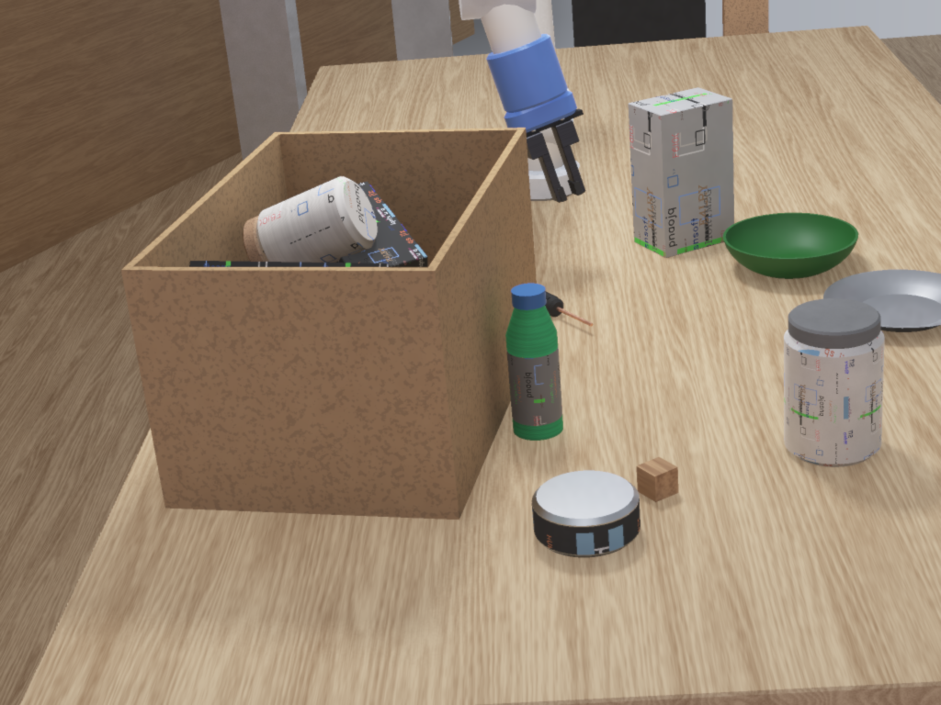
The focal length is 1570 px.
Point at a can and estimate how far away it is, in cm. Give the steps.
Location: (586, 513)
Opposite edges: (532, 514), (640, 514)
Apparent size = 640 - 532 = 108 px
Real size: about 8.4 cm
Distance = focal length * real size / apparent size = 1570 * 8.4 / 108 = 122.1 cm
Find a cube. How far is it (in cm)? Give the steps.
Location: (657, 479)
Opposite edges: (656, 458), (658, 500)
Apparent size = sqrt((658 - 656)^2 + (500 - 458)^2) = 42 px
Real size: about 3.5 cm
Distance = focal length * real size / apparent size = 1570 * 3.5 / 42 = 130.8 cm
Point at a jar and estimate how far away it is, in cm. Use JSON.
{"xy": [313, 226], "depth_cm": 141.9}
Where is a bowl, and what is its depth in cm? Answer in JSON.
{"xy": [790, 243], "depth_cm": 177.4}
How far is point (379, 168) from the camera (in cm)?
158.1
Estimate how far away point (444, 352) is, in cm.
123.4
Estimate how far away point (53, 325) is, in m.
4.007
